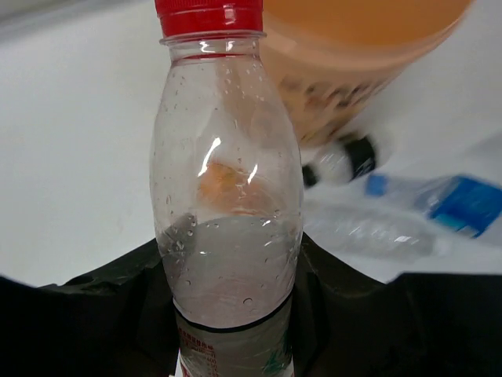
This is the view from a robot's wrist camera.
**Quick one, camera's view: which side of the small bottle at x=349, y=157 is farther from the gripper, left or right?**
Right.

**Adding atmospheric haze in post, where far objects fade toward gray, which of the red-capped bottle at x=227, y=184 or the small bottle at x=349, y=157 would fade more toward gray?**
The small bottle.

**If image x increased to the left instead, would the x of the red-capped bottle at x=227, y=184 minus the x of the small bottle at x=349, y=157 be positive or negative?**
Positive.

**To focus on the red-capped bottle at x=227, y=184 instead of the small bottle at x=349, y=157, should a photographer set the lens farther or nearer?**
Nearer.

